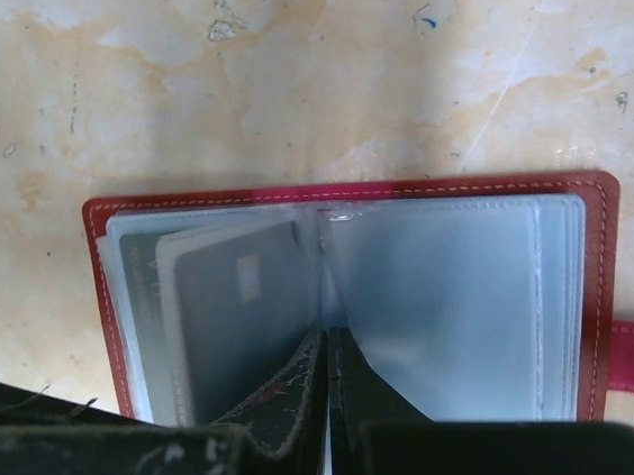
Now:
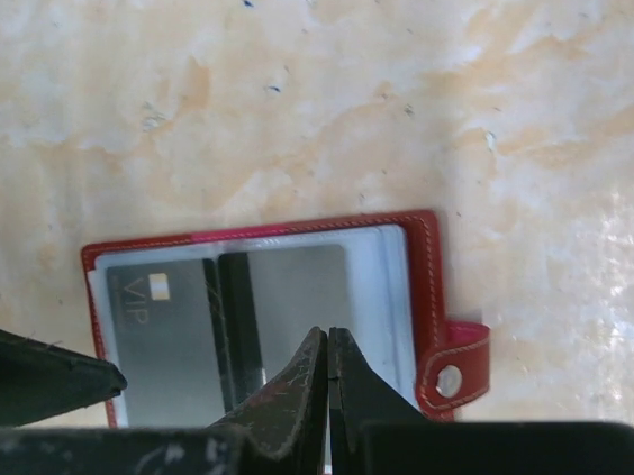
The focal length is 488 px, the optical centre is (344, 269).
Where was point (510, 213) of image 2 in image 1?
out of view
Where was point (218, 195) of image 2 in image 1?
[310, 157]
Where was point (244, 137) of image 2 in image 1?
[366, 83]
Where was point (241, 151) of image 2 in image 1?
[357, 101]
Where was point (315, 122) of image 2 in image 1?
[479, 85]
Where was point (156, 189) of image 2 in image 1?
[216, 128]
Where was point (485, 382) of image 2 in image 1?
hidden
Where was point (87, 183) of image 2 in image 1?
[107, 98]
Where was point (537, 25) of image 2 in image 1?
out of view
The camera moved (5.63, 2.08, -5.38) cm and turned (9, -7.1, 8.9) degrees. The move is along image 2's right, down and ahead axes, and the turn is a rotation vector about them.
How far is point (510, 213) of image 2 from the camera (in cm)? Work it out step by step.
Match in image 1: out of view, so can't triangulate
Estimated depth ≈ 16.8 cm
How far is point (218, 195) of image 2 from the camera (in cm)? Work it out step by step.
Match in image 1: (310, 157)
Lens distortion: small
With the camera's turn undone = (310, 157) rotated by (-9, 7.1, -8.9) degrees = (360, 237)
Parallax in x = 360 - 218 = 142 px
Pixels from centre = 360 - 344 = 16 px
Depth = (focal length × move right - pixels from centre × move ahead) / parallax = (488 × 5.63 - 16 × (-5.38)) / 142 = (2747.44 - (-86.08)) / 142 = 2833.52 / 142 = 20.0 cm
